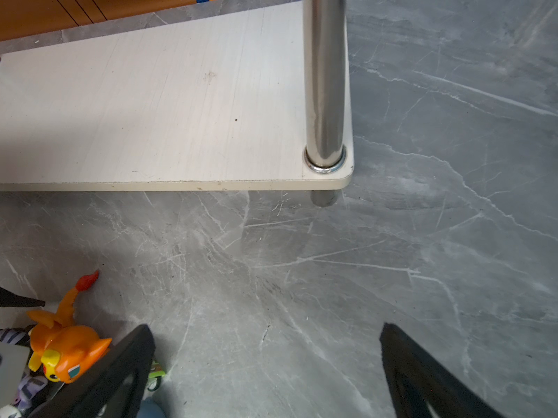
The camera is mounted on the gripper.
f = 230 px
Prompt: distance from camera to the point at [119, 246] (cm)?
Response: It's roughly 25.0 cm from the lens.

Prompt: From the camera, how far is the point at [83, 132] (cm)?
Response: 22.6 cm from the camera.

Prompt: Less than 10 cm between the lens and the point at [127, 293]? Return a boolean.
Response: false

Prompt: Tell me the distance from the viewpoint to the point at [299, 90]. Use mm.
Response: Roughly 202 mm.

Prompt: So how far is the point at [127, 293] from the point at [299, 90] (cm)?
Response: Around 24.6 cm.

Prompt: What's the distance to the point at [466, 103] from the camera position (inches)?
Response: The depth is 9.7 in.

